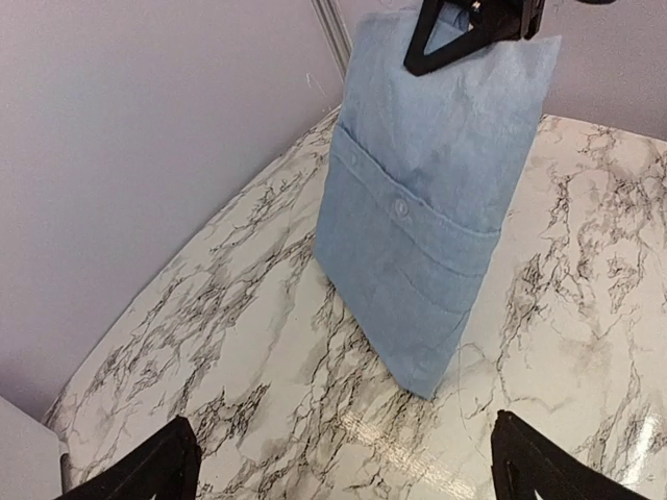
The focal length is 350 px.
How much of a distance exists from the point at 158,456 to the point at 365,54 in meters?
0.292

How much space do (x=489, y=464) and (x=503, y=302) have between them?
0.149 meters

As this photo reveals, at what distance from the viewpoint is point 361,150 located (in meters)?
0.279

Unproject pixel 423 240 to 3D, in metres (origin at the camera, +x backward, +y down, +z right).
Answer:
(-0.229, -0.011, 0.055)

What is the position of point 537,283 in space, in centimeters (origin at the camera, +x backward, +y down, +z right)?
(-30.5, 2.6, 19.2)

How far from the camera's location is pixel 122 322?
486 mm

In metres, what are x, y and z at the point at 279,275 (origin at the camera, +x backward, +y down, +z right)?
(-0.432, 0.023, -0.075)

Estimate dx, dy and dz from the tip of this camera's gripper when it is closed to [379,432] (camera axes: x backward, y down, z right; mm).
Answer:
(-176, 94, 32)

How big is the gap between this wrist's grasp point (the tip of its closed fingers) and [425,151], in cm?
17.6

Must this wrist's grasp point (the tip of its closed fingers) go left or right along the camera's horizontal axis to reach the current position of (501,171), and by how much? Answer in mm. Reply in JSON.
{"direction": "right", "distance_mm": 89}

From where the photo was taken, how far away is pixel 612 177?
35.0 centimetres

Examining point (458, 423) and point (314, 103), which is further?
point (314, 103)

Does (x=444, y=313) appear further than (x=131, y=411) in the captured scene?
No

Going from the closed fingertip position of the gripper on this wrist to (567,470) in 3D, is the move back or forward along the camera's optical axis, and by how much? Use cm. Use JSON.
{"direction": "back", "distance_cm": 3.7}

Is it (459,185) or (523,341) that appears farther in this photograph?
(523,341)

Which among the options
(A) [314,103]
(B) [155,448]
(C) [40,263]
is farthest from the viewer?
(A) [314,103]

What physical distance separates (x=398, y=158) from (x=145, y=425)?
1.310 ft

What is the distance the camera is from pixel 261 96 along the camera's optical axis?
588 millimetres

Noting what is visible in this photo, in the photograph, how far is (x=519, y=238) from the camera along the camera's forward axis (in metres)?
0.347

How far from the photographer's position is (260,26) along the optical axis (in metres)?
0.533

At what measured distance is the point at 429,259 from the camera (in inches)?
8.92

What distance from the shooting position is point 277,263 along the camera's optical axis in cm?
44.8

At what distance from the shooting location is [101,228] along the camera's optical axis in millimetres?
445

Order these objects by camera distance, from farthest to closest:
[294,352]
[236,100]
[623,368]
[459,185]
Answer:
1. [236,100]
2. [294,352]
3. [623,368]
4. [459,185]

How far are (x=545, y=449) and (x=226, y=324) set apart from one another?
0.391m

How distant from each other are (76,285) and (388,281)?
0.467m

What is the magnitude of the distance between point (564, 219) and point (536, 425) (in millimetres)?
231
